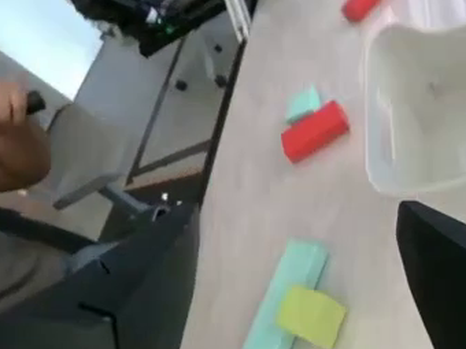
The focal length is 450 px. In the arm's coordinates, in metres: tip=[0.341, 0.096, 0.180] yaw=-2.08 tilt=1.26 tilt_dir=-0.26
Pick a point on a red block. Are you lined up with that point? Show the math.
Red block: pixel (322, 126)
Spot straight below the gripper: below the image
Error right in the image ≈ -0.072 m
Error up in the image ≈ 0.231 m
Image right, in the arm's axes = (cos(yaw), sin(yaw)) = (cos(-2.08), sin(-2.08)) = (-0.487, -0.873)
Image up, in the arm's axes = (-sin(yaw), cos(yaw)) = (0.873, -0.487)
Move = error right * image right + error up * image up = -0.072 * (-0.487, -0.873) + 0.231 * (0.873, -0.487) = (0.237, -0.050) m
Target = tip + move = (0.341, 0.096) + (0.237, -0.050) = (0.578, 0.046) m
Length of the move = sqrt(0.237^2 + (-0.050)^2) = 0.242 m
Lined up (within 0.02 m)? 0.242 >= 0.02, so no
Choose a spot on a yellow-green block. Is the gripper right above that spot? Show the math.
Yellow-green block: pixel (311, 315)
Spot straight below the gripper: below the image
Error right in the image ≈ -0.096 m
Error up in the image ≈ 0.065 m
Image right, in the arm's axes = (cos(yaw), sin(yaw)) = (cos(-2.08), sin(-2.08)) = (-0.487, -0.873)
Image up, in the arm's axes = (-sin(yaw), cos(yaw)) = (0.873, -0.487)
Move = error right * image right + error up * image up = -0.096 * (-0.487, -0.873) + 0.065 * (0.873, -0.487) = (0.103, 0.052) m
Target = tip + move = (0.341, 0.096) + (0.103, 0.052) = (0.444, 0.148) m
Length of the move = sqrt(0.103^2 + 0.052^2) = 0.115 m
Lined up (within 0.02 m)? 0.115 >= 0.02, so no
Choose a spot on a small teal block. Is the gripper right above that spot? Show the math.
Small teal block: pixel (304, 104)
Spot straight below the gripper: below the image
Error right in the image ≈ -0.084 m
Error up in the image ≈ 0.268 m
Image right, in the arm's axes = (cos(yaw), sin(yaw)) = (cos(-2.08), sin(-2.08)) = (-0.487, -0.873)
Image up, in the arm's axes = (-sin(yaw), cos(yaw)) = (0.873, -0.487)
Move = error right * image right + error up * image up = -0.084 * (-0.487, -0.873) + 0.268 * (0.873, -0.487) = (0.275, -0.057) m
Target = tip + move = (0.341, 0.096) + (0.275, -0.057) = (0.616, 0.039) m
Length of the move = sqrt(0.275^2 + (-0.057)^2) = 0.281 m
Lined up (within 0.02 m)? 0.281 >= 0.02, so no
